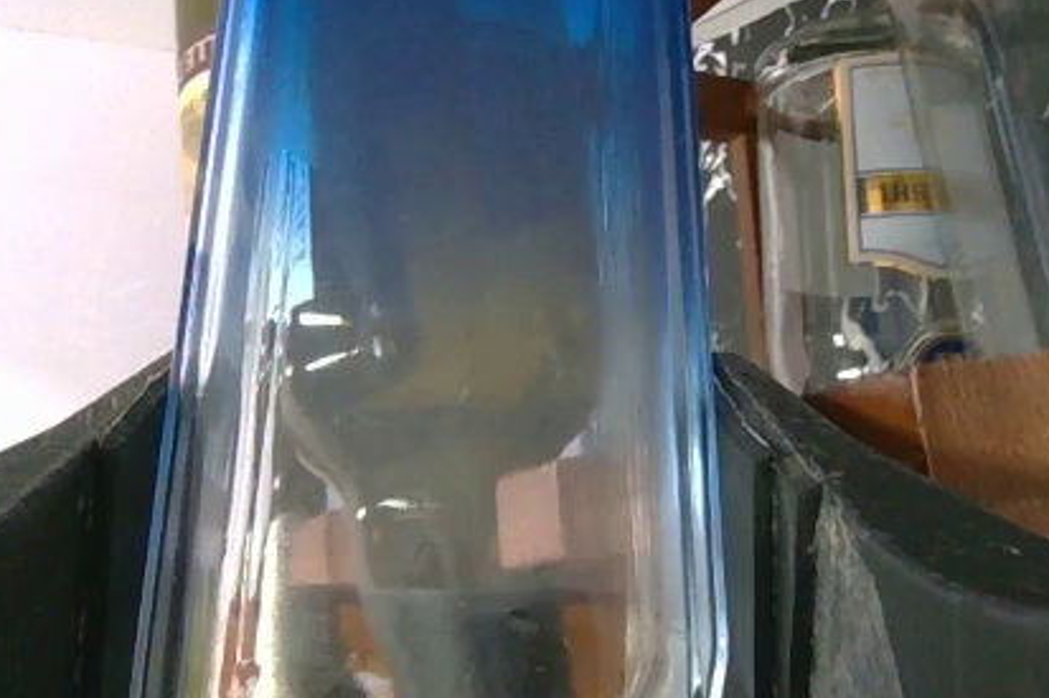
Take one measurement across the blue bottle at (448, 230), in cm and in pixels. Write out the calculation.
Actual size ≈ 5.7 cm
Edges: (194, 230), (697, 230)
Size in pixels = 697 - 194 = 503 px
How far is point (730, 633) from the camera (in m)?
0.117
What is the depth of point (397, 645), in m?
0.112
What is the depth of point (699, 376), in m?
0.122
